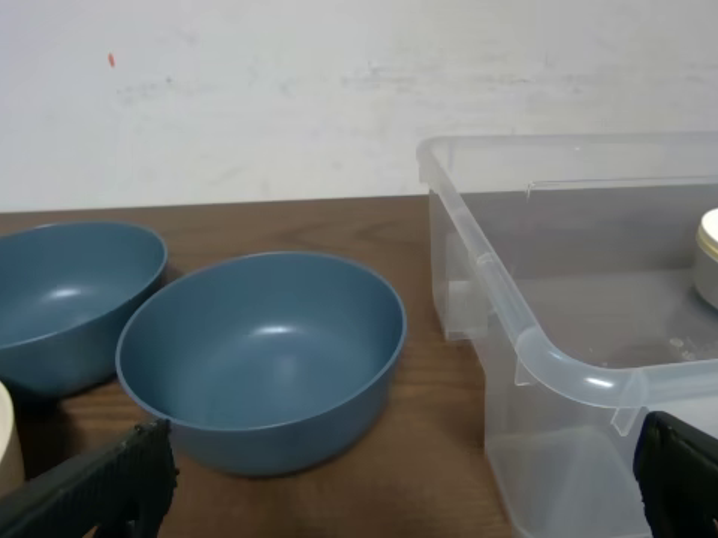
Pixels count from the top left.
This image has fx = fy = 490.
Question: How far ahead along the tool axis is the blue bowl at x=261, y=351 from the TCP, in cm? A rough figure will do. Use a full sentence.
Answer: Along the tool axis, the blue bowl at x=261, y=351 sits beyond the tool tip by 21 centimeters.

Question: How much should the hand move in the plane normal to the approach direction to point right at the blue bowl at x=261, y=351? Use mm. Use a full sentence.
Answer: To center the blue bowl at x=261, y=351 on the tool axis, the gripper moves 95 millimeters left and 133 millimeters down.

